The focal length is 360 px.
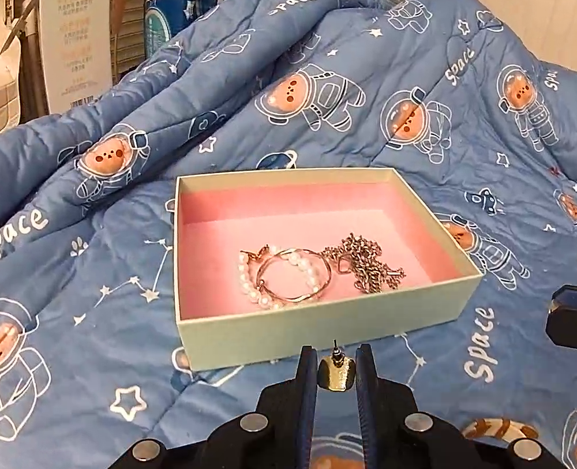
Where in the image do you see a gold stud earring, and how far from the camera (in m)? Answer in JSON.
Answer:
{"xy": [336, 374], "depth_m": 0.121}

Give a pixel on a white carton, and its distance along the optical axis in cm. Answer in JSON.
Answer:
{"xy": [73, 43], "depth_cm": 41.4}

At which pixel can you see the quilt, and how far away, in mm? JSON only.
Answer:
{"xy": [454, 105], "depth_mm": 400}

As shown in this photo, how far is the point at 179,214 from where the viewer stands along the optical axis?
0.26 m

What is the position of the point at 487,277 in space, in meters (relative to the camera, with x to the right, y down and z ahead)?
(0.179, 0.037, 0.281)

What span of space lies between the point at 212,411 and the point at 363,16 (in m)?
0.47

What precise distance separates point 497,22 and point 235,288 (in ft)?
1.65

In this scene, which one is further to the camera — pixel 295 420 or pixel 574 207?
pixel 574 207

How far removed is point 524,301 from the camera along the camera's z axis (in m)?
0.26

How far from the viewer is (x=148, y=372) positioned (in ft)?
0.63

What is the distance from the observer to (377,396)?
86 millimetres

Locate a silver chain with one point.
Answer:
(366, 262)

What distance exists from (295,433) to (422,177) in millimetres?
382

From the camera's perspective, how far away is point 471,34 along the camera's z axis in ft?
1.24

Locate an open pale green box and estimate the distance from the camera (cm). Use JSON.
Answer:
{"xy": [315, 330], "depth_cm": 20.1}

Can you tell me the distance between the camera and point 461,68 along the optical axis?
15.38 inches

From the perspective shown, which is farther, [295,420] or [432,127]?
[432,127]

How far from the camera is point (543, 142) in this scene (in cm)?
42.1

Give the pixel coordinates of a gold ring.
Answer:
(281, 276)

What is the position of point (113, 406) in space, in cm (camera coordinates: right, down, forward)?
(-10.5, 9.5, 16.9)

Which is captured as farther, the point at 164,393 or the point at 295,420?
the point at 164,393

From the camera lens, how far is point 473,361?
213 millimetres

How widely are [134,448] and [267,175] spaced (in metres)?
0.26
